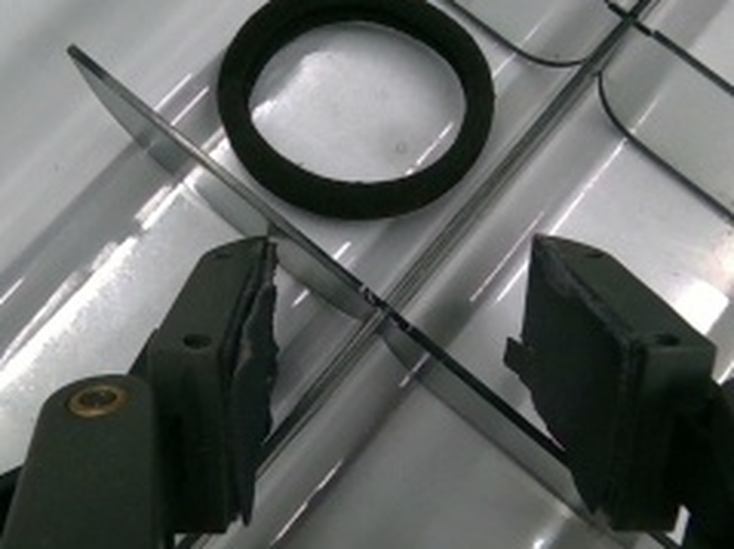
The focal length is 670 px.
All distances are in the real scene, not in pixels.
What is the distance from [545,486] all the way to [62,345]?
82 mm

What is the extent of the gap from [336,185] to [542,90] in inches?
1.80

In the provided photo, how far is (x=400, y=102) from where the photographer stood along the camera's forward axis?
122 mm

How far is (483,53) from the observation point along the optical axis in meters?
0.117

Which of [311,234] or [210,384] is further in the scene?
[311,234]

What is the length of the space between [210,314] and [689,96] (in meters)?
0.088

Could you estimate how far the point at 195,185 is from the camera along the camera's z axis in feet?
0.367

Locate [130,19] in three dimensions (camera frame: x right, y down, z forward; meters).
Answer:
(-0.043, -0.047, 0.122)

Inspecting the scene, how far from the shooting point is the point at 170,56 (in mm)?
120

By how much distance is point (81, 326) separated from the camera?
10.9 cm

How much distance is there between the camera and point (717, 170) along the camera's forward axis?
0.122 meters

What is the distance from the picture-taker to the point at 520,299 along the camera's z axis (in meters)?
0.116

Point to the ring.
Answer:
[354,197]

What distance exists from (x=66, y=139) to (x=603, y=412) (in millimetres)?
99

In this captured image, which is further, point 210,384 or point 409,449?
point 409,449

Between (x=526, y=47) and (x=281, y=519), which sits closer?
(x=281, y=519)

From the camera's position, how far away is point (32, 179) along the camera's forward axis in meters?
0.114

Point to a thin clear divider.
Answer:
(164,133)

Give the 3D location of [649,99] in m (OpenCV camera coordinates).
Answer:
(0.050, -0.031, 0.120)
